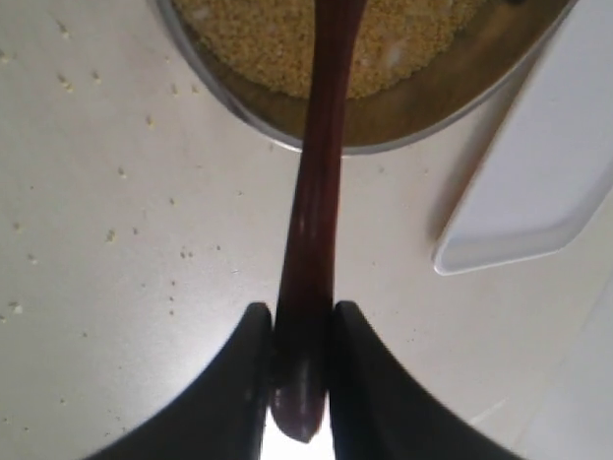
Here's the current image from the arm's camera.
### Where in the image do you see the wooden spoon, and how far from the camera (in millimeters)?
320,189, 107 mm

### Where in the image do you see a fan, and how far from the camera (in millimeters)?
I don't see the fan anywhere in the frame.

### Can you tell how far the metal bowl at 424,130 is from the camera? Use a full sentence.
The camera sees the metal bowl at 424,130 at a depth of 151 mm.

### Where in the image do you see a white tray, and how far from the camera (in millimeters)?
552,171, 356 mm

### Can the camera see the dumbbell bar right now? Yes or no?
no

